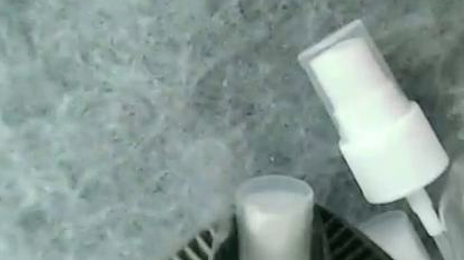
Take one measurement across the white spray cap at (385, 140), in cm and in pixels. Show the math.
Actual span ≈ 5.9 cm
Edges: (327, 38), (438, 233)
Span in the image = √((438 - 327)² + (233 - 38)²) = 224 px
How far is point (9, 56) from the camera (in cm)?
13.3
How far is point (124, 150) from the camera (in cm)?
13.7
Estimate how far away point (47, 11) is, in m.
0.13
